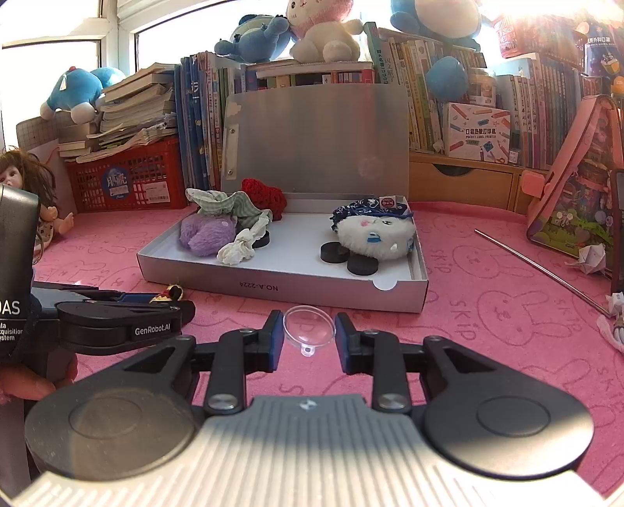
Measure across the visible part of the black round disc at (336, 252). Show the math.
True size ~ 3.2 cm
Edges: (320, 252), (350, 252)
Size in pixels = 350 - 320 = 30 px
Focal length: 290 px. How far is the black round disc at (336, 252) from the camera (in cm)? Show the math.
Distance from the camera = focal length * true size / size in pixels = 290 * 3.2 / 30 = 30.9 cm
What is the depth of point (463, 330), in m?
0.217
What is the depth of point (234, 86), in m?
0.462
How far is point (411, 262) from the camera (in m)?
0.302
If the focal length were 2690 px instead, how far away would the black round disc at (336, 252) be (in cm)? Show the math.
Distance from the camera = focal length * true size / size in pixels = 2690 * 3.2 / 30 = 286.9 cm
